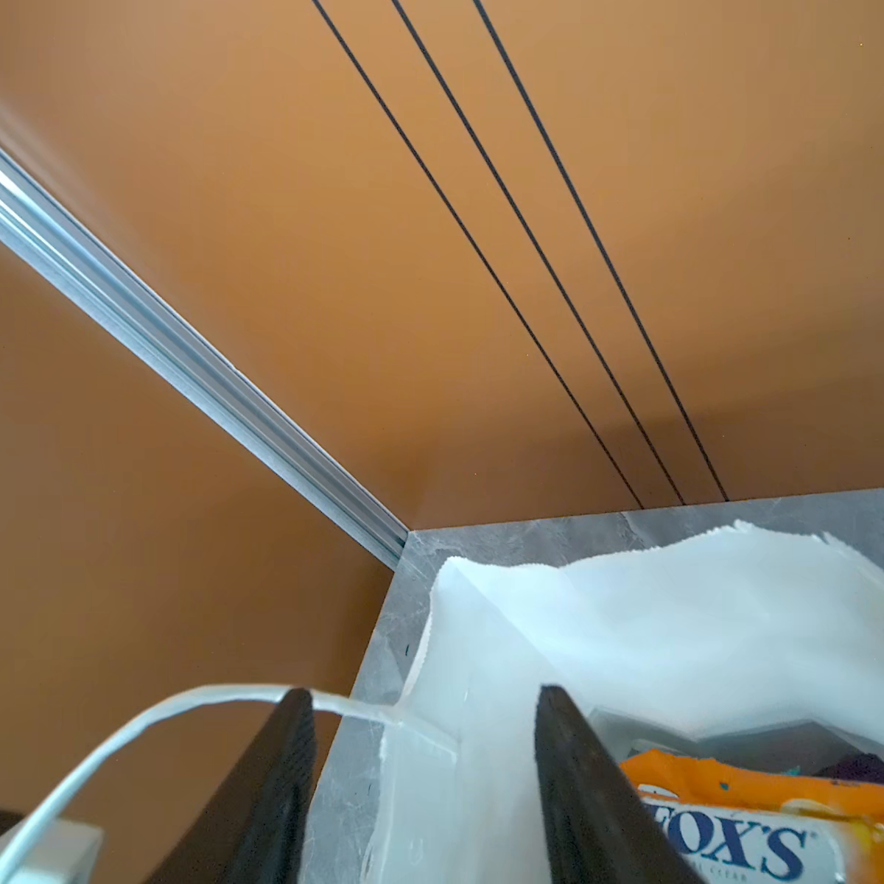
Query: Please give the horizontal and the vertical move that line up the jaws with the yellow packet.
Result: right 0.144 m, down 0.149 m
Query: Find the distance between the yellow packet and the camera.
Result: 0.211 m
